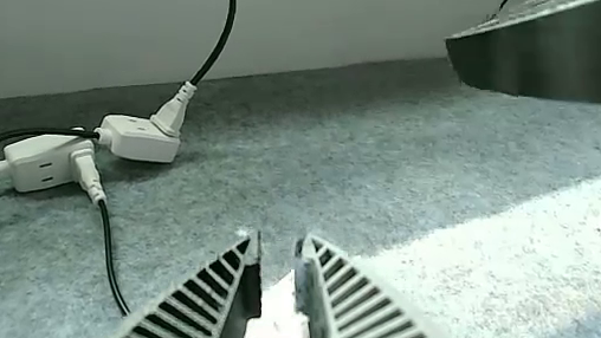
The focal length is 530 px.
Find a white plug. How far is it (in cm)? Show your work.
Position in the image: (34, 164)
Edges: (39, 136), (49, 186)
Span in pixels = √((49 − 39)² + (186 − 136)²) = 51 px
Physical span ≈ 3.2 cm
Distance = focal length × physical span / span in pixels = 530 × 3.2 / 51 = 33.3 cm
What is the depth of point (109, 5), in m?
0.436
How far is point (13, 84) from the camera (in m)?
0.424
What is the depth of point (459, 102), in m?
0.554
